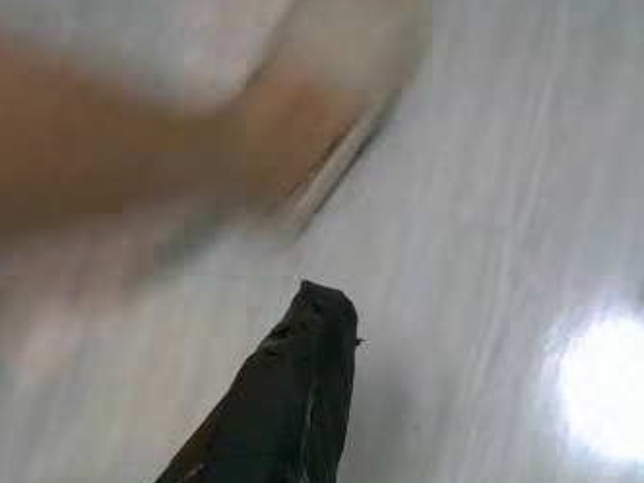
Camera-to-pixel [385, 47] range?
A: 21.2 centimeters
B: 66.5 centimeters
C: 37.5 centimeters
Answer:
B
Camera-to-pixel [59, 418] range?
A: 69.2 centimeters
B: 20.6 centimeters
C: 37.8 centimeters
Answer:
A
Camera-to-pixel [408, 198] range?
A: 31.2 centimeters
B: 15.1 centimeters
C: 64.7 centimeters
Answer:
C
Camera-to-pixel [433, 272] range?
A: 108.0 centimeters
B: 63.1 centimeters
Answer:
B
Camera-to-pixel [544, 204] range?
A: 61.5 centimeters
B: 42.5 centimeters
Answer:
A
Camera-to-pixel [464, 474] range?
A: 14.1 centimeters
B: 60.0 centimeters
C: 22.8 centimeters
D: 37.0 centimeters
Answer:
B
